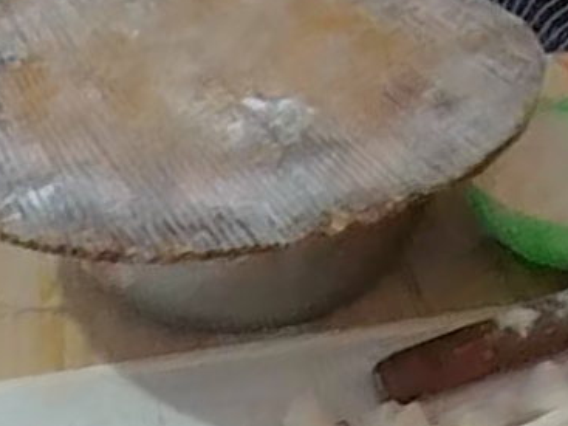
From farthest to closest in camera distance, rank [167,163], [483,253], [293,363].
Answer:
[483,253], [293,363], [167,163]

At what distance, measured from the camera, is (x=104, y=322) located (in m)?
0.594

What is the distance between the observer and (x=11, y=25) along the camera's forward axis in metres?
0.637

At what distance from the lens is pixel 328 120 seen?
0.526 metres

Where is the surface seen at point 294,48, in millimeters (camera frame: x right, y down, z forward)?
(6, -95, 593)

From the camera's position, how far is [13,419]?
0.542 metres

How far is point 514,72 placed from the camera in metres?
0.564

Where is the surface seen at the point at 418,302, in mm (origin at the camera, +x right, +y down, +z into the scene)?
(78, 52, 603)

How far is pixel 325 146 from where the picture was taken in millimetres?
508

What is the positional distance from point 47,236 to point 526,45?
0.295 metres

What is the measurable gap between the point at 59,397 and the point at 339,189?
0.200 metres

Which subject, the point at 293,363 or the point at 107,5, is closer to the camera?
the point at 293,363

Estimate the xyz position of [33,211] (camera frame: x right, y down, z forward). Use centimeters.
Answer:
(-11.7, -0.1, 47.3)

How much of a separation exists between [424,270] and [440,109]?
0.422 feet

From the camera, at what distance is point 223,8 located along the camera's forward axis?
641 mm

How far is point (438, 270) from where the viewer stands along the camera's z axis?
24.63 inches

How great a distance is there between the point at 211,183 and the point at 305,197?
4.7cm

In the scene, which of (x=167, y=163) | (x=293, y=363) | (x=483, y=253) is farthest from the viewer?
(x=483, y=253)

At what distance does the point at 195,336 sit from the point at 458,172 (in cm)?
17.9

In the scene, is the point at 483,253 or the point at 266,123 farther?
the point at 483,253

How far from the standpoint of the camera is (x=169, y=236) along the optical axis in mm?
455

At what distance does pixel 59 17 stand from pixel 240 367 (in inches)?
9.99

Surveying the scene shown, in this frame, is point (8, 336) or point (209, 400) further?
point (8, 336)
